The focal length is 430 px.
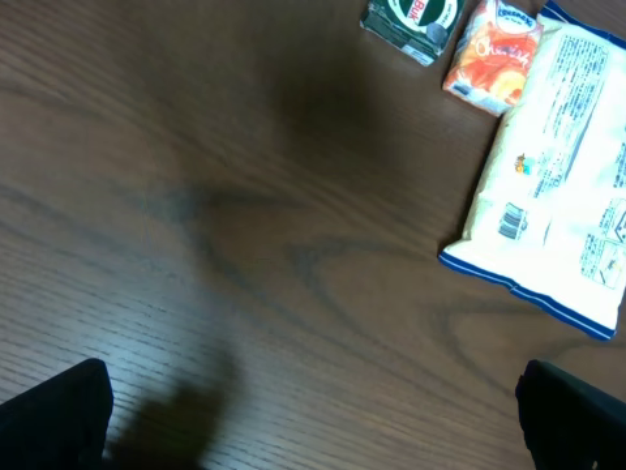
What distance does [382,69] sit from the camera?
0.313 m

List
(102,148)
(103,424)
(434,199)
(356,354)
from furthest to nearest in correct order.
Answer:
(434,199) > (356,354) > (102,148) > (103,424)

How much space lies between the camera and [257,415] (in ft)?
0.898

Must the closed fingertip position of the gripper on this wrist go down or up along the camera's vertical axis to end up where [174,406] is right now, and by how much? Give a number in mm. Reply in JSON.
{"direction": "down", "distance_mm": 73}

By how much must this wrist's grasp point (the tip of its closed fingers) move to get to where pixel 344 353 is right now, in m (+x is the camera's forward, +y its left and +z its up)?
(0.196, -0.024, -0.047)

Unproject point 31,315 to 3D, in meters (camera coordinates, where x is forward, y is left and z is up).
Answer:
(0.244, 0.164, -0.047)

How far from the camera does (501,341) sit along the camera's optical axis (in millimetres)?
325

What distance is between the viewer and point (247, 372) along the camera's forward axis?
27.4 centimetres

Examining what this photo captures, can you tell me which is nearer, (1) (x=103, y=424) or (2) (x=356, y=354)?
(1) (x=103, y=424)

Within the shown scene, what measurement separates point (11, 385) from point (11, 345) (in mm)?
23

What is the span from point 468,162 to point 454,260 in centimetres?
7.9

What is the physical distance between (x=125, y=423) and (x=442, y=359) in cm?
21.7

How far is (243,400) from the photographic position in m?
0.272

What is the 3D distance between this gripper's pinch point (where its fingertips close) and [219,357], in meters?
0.189

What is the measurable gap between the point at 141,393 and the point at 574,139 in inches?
13.33

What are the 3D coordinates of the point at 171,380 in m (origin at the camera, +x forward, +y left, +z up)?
(0.261, 0.088, -0.090)

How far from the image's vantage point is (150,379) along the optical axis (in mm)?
258

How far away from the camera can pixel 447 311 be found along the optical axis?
31.4cm

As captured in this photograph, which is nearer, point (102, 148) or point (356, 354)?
point (102, 148)

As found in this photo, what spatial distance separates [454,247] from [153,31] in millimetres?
249

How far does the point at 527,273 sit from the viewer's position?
0.296 m

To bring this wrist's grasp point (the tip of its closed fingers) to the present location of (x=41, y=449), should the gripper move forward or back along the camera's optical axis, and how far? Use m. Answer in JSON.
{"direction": "back", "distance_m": 0.019}

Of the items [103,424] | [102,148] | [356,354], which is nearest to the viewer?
[103,424]

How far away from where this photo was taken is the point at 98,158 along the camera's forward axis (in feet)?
0.849

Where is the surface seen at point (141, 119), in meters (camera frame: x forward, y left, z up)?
(0.266, 0.109, 0.073)

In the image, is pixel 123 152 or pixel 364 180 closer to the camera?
pixel 123 152

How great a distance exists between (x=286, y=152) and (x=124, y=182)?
0.105 meters
